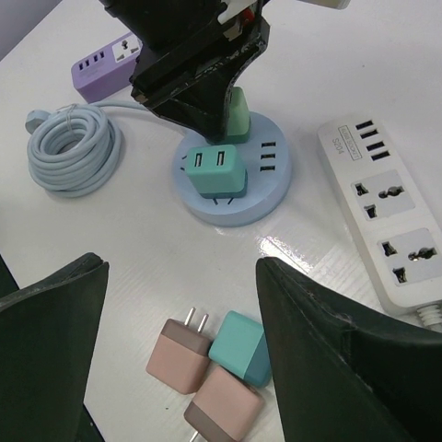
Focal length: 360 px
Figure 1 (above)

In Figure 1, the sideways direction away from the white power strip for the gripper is left.
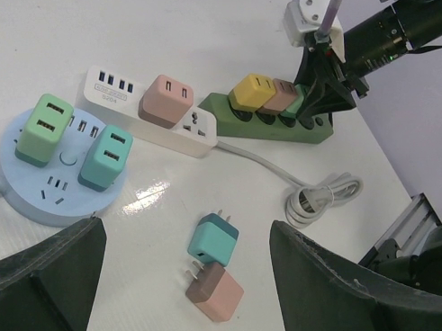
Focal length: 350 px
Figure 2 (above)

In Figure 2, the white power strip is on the left.
